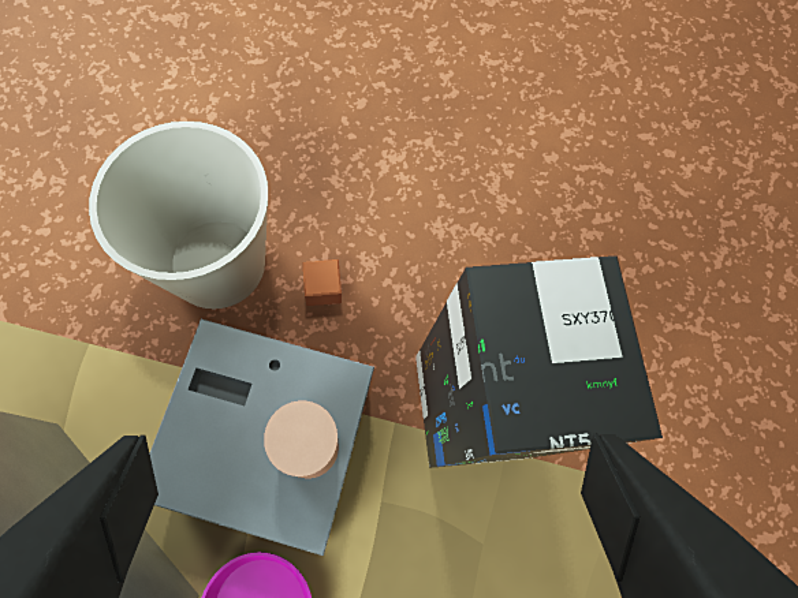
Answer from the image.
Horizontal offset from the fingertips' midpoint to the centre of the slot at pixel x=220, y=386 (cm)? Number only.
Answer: 6.7
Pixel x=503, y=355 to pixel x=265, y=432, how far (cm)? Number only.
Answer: 8.1
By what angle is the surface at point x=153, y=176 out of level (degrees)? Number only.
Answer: 82
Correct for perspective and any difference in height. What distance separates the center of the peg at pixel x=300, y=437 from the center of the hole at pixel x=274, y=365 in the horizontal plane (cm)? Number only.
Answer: 3.7
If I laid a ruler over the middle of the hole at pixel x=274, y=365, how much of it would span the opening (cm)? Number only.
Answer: 0.5
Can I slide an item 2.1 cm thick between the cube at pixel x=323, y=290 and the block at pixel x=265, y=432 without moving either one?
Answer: yes
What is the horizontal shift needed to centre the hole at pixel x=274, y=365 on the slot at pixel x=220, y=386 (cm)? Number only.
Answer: 2.4
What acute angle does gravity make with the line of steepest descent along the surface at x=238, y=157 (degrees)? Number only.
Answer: 9
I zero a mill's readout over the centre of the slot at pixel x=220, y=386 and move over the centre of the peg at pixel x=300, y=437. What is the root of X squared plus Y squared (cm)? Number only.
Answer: 4.5
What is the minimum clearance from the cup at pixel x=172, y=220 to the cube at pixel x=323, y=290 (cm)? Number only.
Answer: 2.0
